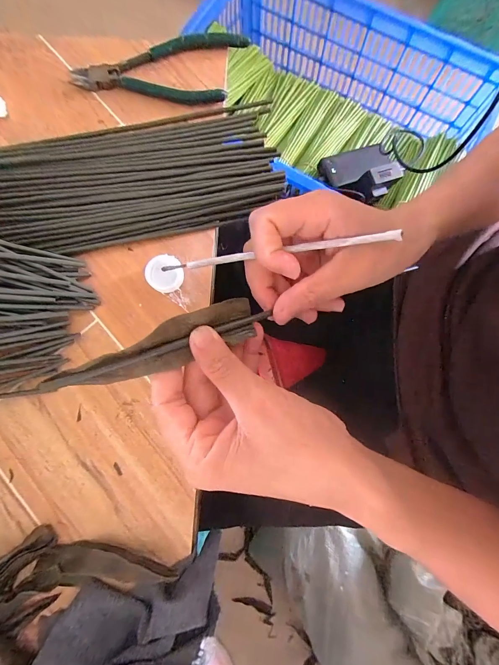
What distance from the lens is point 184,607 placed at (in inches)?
8.99

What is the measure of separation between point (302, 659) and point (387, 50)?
1.47 m

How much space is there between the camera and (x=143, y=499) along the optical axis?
257 mm

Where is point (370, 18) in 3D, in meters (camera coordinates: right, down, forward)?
(0.260, -0.676, 0.666)

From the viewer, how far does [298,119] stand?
2.285 ft

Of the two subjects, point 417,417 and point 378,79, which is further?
point 378,79

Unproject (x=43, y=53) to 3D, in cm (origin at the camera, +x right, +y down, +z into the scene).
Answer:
(-21.5, -29.1, 32.3)

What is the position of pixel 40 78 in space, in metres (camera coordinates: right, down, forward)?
(-0.216, -0.263, 0.321)

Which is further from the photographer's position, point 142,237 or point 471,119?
point 471,119

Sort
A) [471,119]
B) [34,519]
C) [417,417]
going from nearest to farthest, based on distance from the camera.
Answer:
[34,519] → [417,417] → [471,119]

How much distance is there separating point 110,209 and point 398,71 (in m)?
0.82

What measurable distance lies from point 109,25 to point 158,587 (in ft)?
6.54

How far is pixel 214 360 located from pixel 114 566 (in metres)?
0.20

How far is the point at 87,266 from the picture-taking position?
28.4 cm

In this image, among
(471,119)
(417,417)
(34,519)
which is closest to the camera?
(34,519)

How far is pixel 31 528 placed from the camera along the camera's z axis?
0.822 feet

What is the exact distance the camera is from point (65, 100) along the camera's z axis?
0.32 m

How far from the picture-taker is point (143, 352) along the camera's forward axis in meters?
0.16

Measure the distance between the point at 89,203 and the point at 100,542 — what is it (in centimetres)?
29.7

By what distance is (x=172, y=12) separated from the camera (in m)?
1.26

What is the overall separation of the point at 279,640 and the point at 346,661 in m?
0.18

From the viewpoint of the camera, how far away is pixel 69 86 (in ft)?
1.04

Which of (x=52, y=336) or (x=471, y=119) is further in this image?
(x=471, y=119)
